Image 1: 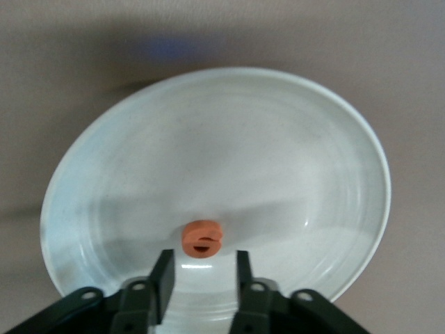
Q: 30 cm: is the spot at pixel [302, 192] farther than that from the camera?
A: no
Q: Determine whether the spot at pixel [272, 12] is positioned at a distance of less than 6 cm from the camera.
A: no
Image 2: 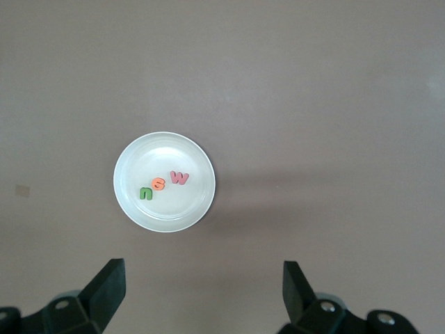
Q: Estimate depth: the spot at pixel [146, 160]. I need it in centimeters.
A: Somewhere near 53.5 cm.
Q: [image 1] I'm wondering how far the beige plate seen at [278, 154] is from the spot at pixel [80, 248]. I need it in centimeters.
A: 12.6 cm
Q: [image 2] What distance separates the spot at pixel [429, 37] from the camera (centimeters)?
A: Estimated at 49.8 cm.
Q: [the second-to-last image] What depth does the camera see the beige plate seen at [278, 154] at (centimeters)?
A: Roughly 15.9 cm.
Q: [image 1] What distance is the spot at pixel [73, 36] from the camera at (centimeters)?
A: About 12.1 cm from the camera.
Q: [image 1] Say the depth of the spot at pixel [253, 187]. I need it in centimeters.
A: The camera is 16.6 cm from the spot at pixel [253, 187].
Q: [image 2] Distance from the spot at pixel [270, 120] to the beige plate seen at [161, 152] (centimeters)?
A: It's about 22.3 cm.
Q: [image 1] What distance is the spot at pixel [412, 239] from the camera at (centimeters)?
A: Close to 21.5 cm.
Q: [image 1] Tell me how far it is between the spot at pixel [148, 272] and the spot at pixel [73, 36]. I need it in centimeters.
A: Roughly 14.4 cm in a straight line.
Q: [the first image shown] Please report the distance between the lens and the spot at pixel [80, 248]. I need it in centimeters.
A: Its depth is about 15.3 cm.
